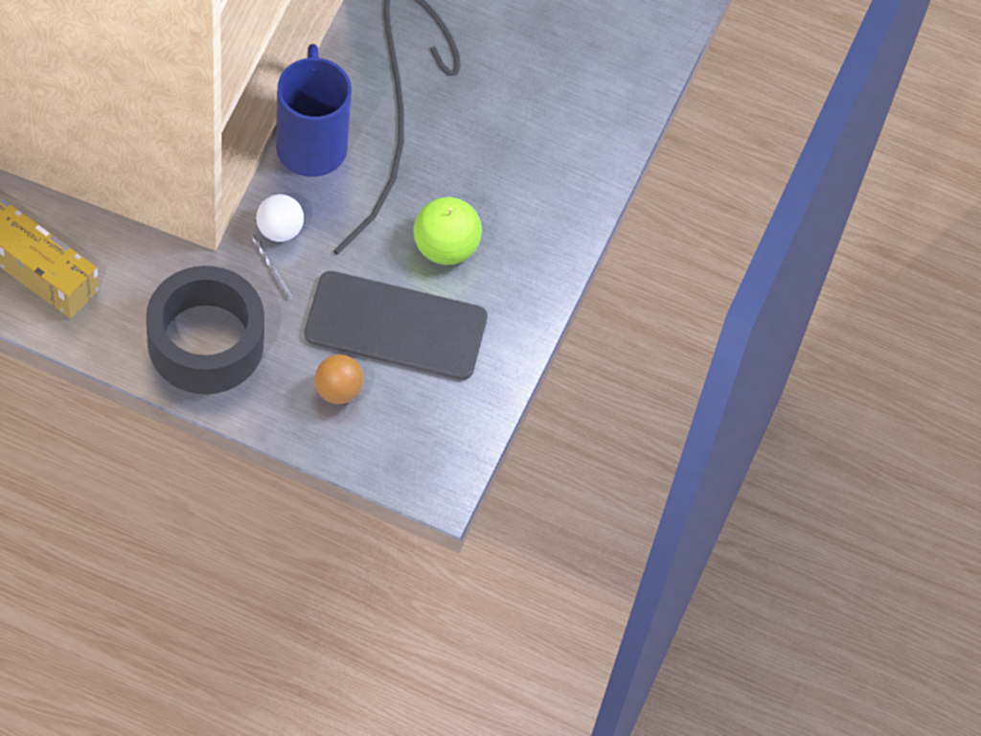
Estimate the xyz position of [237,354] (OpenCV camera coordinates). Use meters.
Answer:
(-0.223, -0.012, 2.473)

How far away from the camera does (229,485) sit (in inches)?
130.51

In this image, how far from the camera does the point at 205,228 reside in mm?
2546

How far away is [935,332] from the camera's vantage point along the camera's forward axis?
348.9cm

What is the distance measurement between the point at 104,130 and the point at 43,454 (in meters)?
0.924

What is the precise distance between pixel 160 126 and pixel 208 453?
0.962 metres

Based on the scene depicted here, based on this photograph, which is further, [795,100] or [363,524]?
[795,100]

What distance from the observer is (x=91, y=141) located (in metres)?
2.489

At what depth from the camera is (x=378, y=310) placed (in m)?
2.550

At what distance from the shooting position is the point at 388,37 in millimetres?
2692

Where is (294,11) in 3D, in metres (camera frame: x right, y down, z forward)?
(-0.187, -0.340, 2.687)

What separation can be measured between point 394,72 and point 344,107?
0.482ft

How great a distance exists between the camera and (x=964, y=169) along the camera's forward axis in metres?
3.605

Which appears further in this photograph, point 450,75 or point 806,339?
point 806,339

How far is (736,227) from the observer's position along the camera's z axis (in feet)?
11.602

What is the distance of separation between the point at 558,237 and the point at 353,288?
0.656 feet
